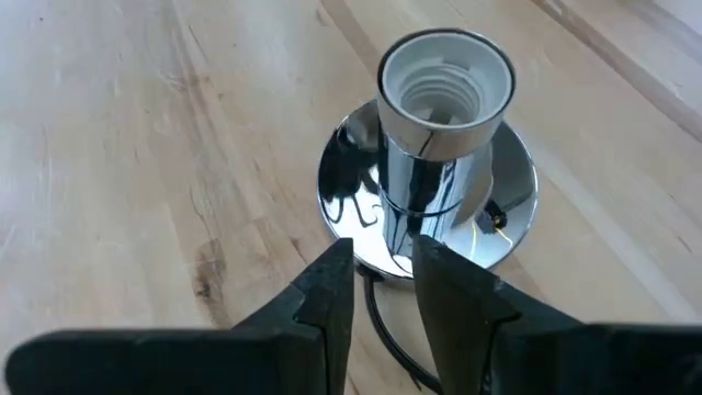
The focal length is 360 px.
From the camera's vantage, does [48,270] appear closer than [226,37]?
Yes

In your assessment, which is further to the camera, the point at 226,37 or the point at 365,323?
the point at 226,37

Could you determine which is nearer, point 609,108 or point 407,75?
point 407,75

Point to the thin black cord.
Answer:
[378,322]

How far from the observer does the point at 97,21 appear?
25.8 centimetres

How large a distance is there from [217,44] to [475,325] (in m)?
0.238

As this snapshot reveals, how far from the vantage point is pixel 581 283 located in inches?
5.89

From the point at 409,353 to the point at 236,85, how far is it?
0.582 ft

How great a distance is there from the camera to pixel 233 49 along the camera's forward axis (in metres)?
0.230

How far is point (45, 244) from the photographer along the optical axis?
181 mm

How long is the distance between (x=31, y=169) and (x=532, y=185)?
269 mm

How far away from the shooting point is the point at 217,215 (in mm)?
179

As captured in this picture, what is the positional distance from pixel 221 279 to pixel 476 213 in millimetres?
119

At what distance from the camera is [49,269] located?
0.573ft

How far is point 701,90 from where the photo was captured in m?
0.185

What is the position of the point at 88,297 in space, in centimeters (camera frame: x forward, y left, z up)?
(16.7, 12.3, -4.7)

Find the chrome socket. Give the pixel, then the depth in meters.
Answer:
(444, 88), 0.115 meters

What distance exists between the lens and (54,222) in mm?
186

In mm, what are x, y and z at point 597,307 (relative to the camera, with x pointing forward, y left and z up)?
(145, -102, -45)
